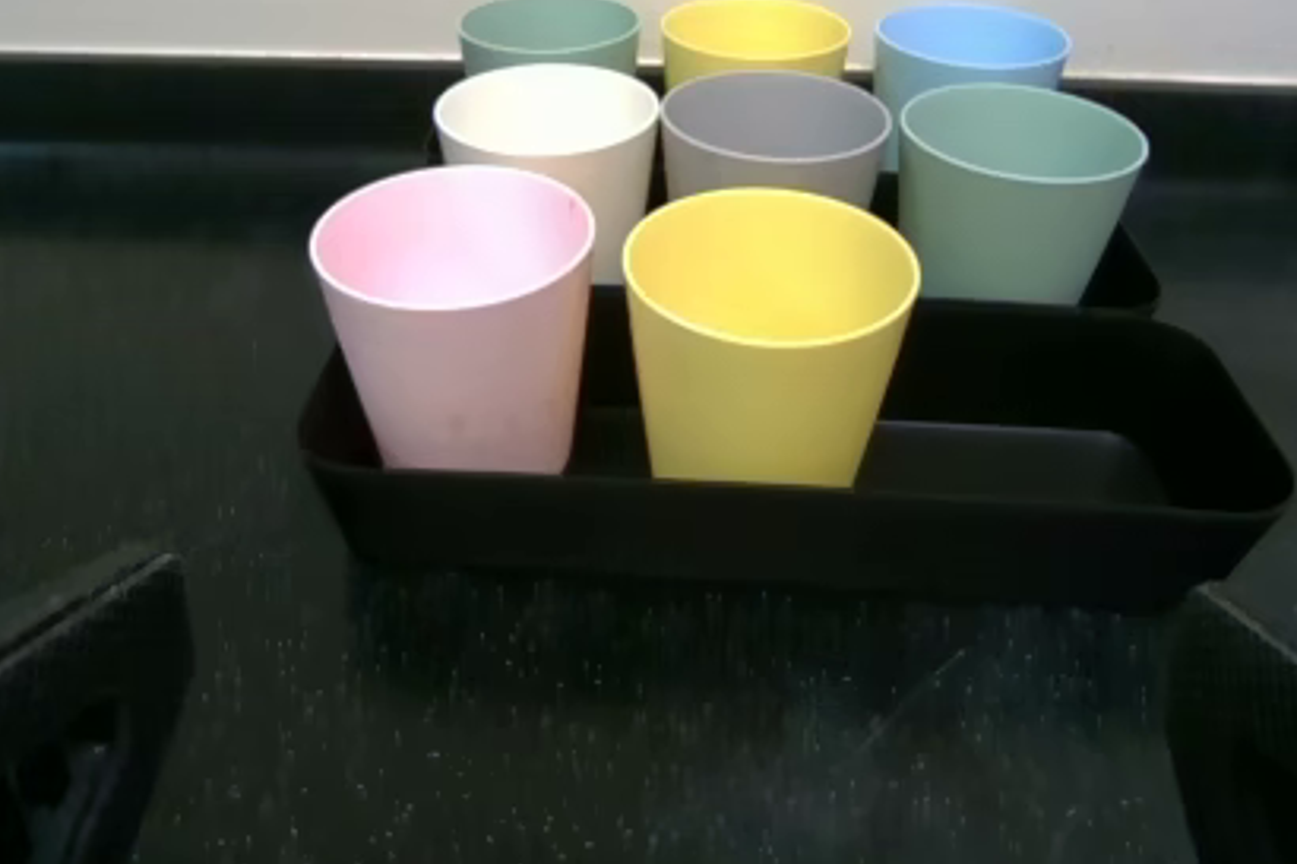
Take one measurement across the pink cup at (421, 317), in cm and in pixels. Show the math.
Actual span ≈ 7.1 cm
Endpoints: (330, 314), (587, 323)
Apparent span = sqrt((587 - 330)^2 + (323 - 314)^2) = 257 px
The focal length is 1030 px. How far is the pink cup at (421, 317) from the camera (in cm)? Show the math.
Depth = focal length * actual span / apparent span = 1030 * 7.1 / 257 = 28.5 cm
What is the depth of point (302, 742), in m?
0.25
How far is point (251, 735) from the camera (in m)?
0.26
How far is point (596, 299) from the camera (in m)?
0.35
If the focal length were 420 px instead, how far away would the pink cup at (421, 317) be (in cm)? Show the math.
Depth = focal length * actual span / apparent span = 420 * 7.1 / 257 = 11.6 cm
